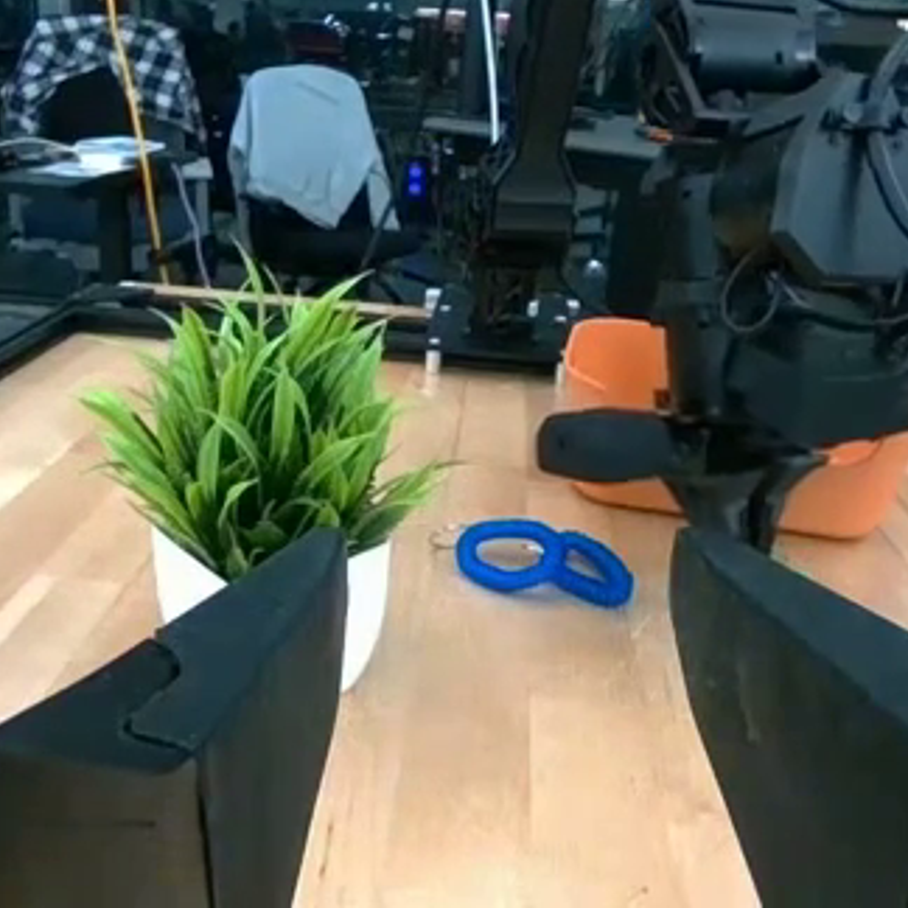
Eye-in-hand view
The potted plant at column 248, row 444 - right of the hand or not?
No.
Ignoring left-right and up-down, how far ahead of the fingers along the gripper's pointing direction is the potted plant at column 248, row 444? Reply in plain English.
The approach-axis offset between the TCP and the potted plant at column 248, row 444 is 17.5 cm.
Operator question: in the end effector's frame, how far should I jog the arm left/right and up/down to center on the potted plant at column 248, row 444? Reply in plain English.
In the end effector's frame, pointing the fingers straight at the potted plant at column 248, row 444 calls for a shift of 7.0 cm left and 5.3 cm down.
